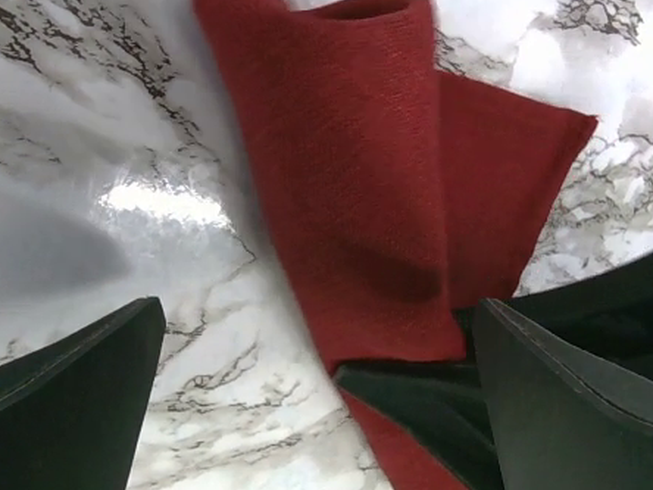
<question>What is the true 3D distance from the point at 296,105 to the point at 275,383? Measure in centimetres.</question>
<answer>11.4 cm</answer>
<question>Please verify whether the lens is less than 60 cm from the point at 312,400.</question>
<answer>yes</answer>
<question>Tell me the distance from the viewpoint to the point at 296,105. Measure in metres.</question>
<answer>0.144 m</answer>
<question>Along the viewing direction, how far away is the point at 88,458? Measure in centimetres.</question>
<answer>10.8 cm</answer>
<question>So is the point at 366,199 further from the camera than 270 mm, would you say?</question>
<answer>no</answer>
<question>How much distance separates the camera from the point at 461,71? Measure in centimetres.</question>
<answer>19.6 cm</answer>
